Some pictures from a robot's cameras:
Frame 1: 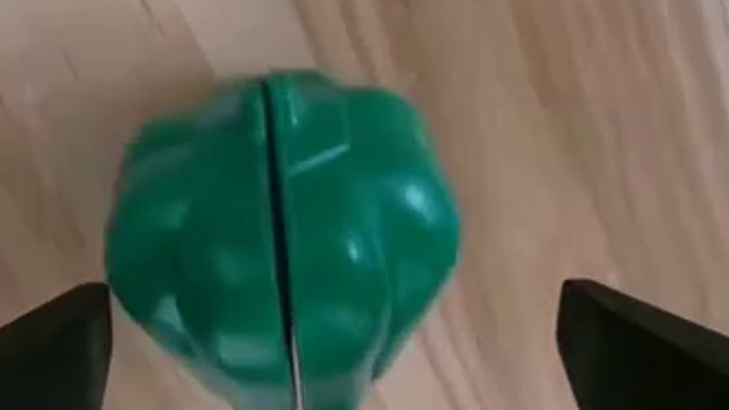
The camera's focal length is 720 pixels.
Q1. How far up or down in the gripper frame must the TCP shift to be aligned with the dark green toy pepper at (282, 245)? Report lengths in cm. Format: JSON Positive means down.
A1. {"down_cm": -1.8}

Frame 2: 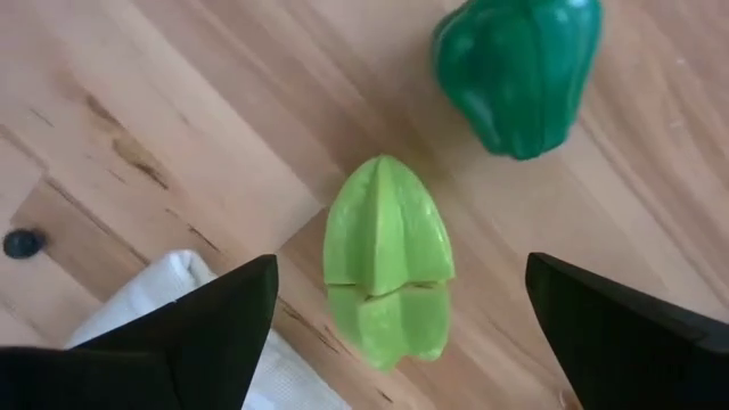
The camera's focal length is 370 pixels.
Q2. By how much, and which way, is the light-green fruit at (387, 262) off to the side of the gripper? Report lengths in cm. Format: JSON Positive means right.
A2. {"right_cm": -0.5}

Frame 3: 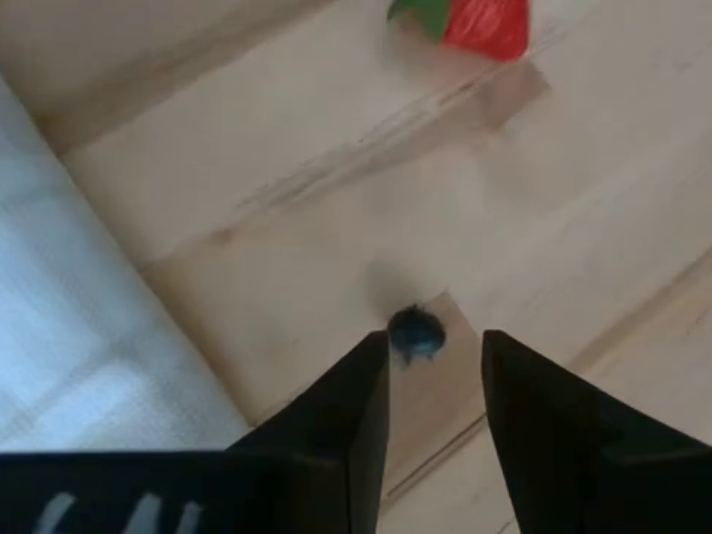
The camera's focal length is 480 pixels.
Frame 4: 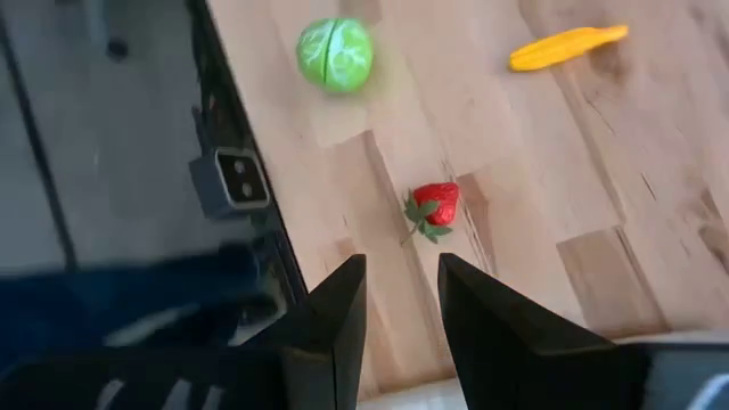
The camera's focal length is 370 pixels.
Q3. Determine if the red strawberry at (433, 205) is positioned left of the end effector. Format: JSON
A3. {"value": false}

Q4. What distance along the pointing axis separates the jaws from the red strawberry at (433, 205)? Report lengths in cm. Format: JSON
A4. {"value_cm": 11.9}

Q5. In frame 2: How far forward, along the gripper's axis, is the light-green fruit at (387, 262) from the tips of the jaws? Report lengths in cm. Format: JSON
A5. {"value_cm": 1.7}

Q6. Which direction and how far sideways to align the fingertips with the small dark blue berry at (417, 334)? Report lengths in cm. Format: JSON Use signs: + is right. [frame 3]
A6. {"right_cm": -0.5}

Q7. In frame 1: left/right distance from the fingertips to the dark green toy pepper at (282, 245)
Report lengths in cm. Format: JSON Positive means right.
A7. {"right_cm": -1.0}

